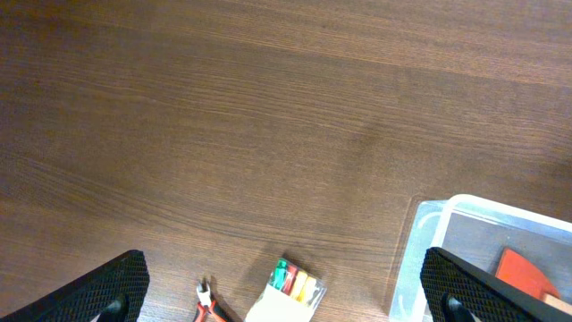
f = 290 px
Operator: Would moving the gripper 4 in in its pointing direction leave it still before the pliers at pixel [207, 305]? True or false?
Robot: True.
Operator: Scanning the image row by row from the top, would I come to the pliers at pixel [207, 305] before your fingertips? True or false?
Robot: False.
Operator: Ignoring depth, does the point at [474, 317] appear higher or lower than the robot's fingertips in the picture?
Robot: Lower.
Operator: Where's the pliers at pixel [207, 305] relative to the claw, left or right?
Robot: Left.
